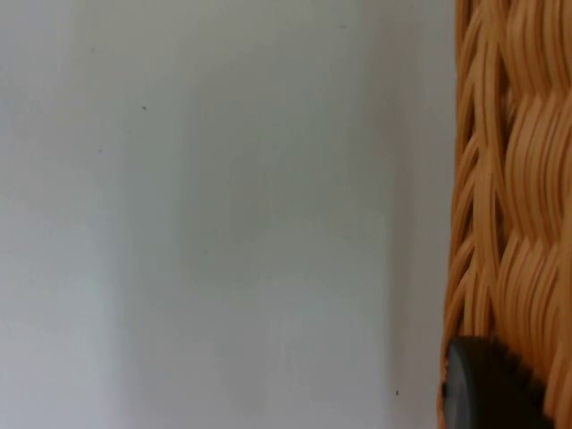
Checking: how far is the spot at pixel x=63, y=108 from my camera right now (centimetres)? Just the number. 17.6
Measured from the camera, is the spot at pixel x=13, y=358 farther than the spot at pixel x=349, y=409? no
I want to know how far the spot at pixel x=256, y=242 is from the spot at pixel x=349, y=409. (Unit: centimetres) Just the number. 8.8
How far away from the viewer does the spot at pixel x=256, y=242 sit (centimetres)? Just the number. 21.0
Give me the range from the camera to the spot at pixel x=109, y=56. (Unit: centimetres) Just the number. 17.9
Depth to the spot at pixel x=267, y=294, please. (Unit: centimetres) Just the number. 21.5
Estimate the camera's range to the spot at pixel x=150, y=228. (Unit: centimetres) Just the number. 19.3
